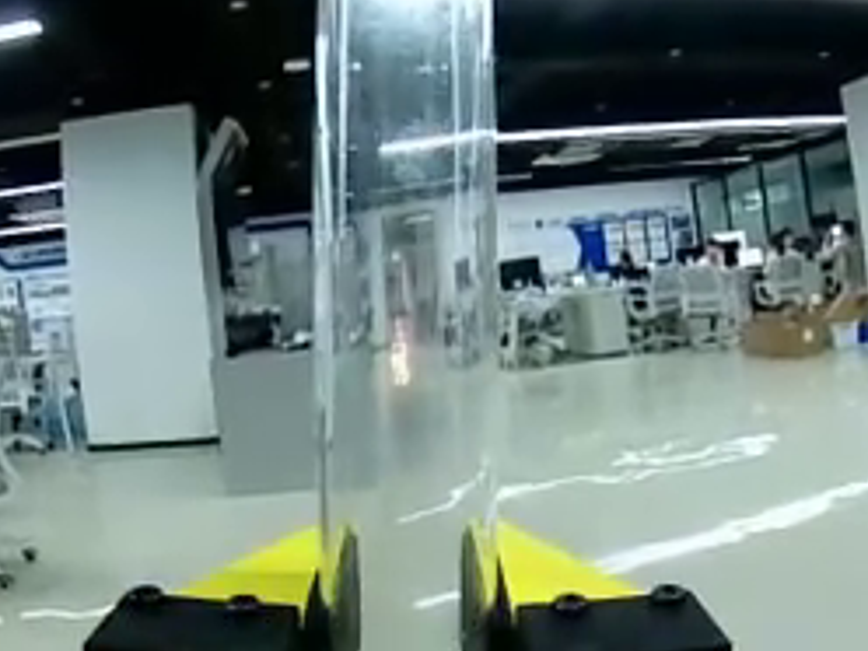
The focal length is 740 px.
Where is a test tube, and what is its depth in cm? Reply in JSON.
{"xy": [400, 50], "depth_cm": 9.2}
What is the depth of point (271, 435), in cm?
364.0
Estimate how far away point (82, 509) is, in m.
3.358
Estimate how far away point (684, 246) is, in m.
5.998
